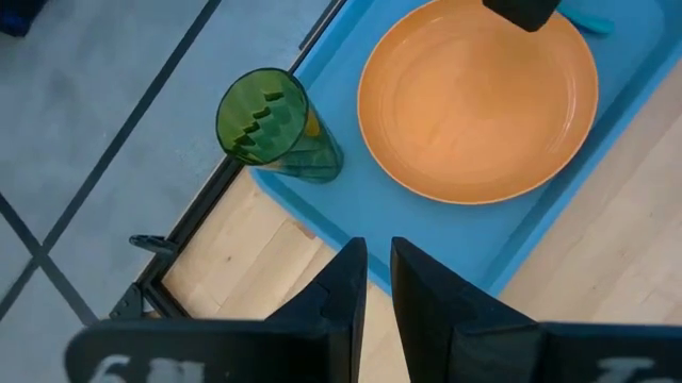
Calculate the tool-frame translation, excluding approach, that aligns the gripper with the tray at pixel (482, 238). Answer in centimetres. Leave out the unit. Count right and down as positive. [14, 12]
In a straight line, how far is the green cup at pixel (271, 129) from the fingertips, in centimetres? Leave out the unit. 28
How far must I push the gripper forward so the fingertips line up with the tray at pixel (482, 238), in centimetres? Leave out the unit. 24
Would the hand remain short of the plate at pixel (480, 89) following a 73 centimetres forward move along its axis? Nope.
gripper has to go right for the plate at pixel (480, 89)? Yep.
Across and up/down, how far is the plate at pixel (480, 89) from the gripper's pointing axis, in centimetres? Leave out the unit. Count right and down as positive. [15, -3]
